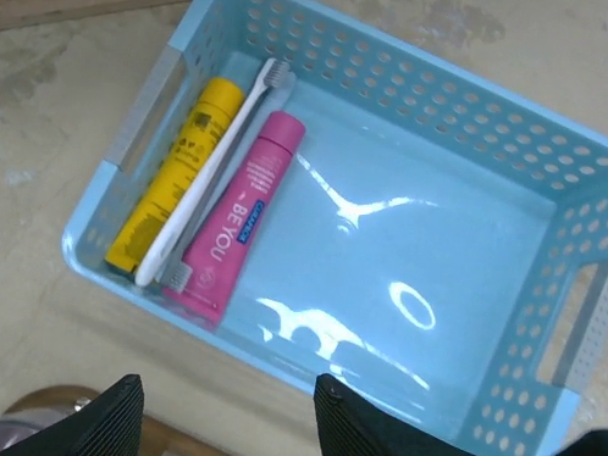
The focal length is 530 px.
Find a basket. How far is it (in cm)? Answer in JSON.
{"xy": [459, 200], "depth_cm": 38.5}
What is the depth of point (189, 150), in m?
0.359
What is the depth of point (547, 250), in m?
0.368
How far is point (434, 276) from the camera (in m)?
0.377
